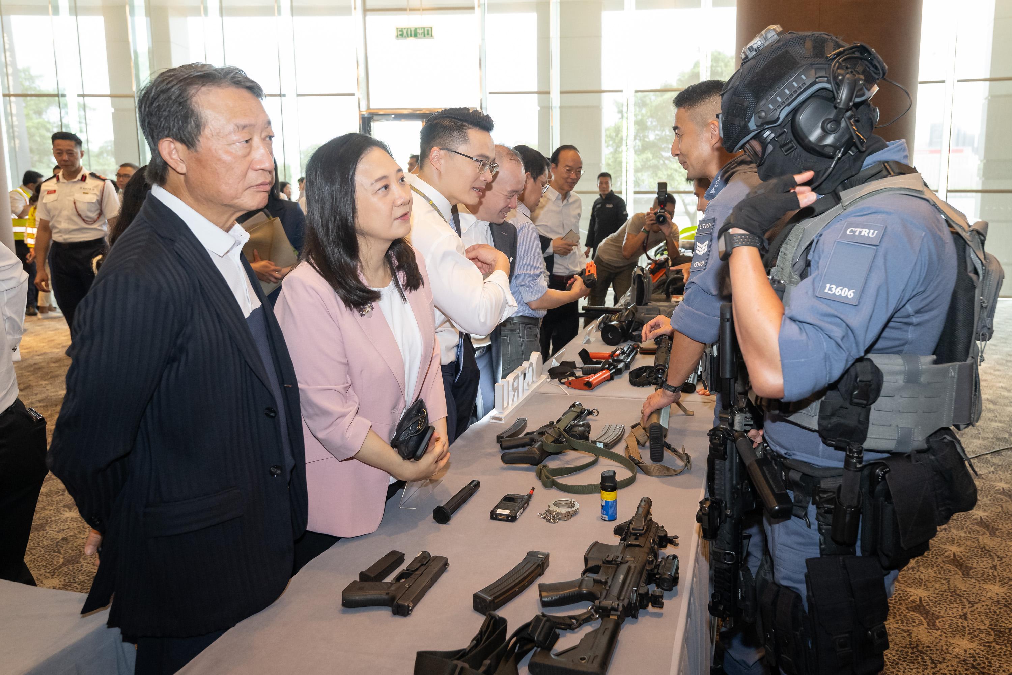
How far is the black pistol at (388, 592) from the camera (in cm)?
134.6
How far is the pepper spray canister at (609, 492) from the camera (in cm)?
166.4
